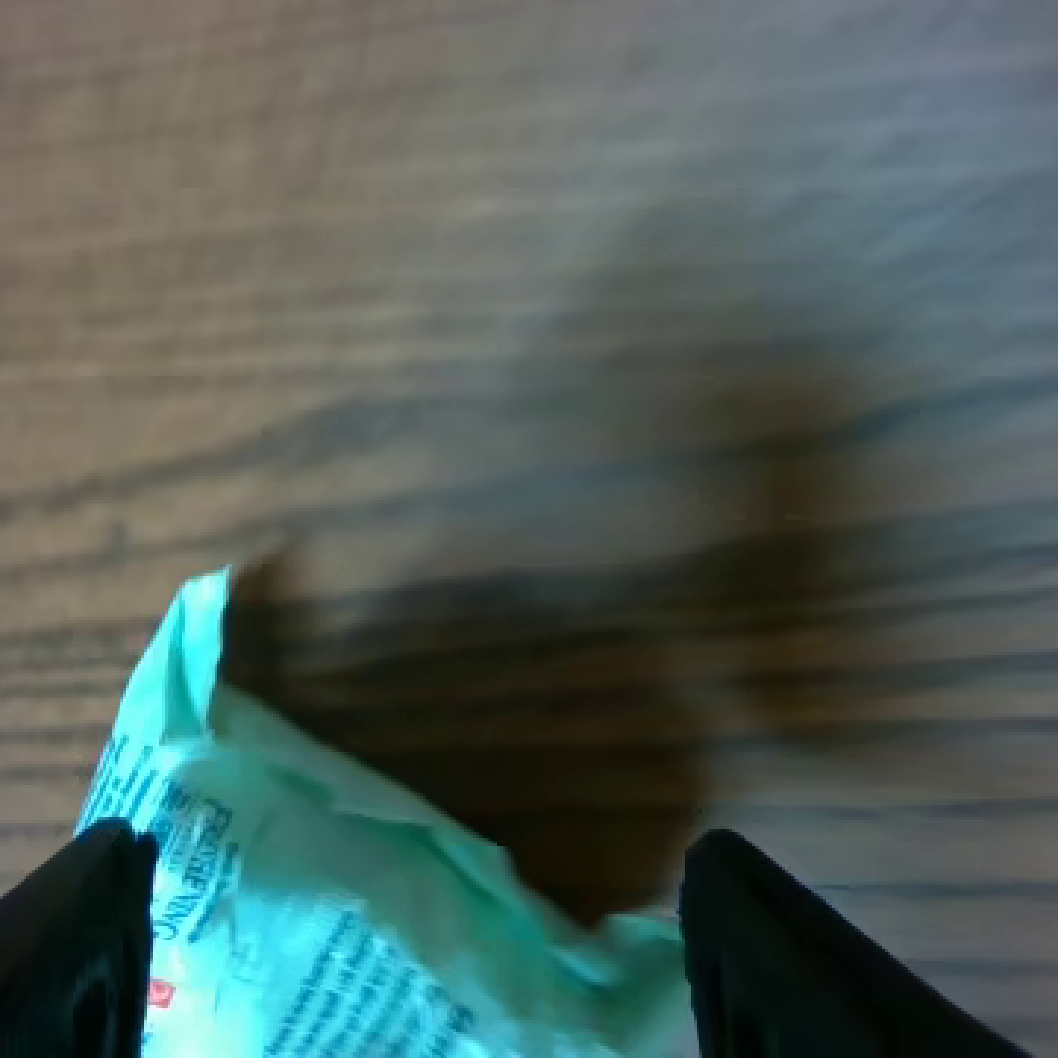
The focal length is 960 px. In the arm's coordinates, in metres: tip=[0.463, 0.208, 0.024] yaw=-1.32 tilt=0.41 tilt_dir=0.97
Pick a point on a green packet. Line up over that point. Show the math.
Green packet: pixel (362, 938)
Where the gripper would land: (471, 824)
Offset right in the picture ≈ -0.008 m
Offset up in the picture ≈ -0.008 m
Picture right, in the arm's axes = (cos(yaw), sin(yaw)) = (cos(-1.32), sin(-1.32)) = (0.248, -0.969)
Picture up, in the arm's axes = (-sin(yaw), cos(yaw)) = (0.969, 0.248)
Move = offset right · picture right + offset up · picture up = -0.008 · (0.248, -0.969) + (-0.008) · (0.969, 0.248) = (-0.010, 0.006) m
Goal = tip + move = (0.463, 0.208) + (-0.010, 0.006) = (0.453, 0.214) m
Length of the move = √((-0.010)² + 0.006²) = 0.012 m
Lined up before moving (within 0.02 m)? 0.012 < 0.02, so yes
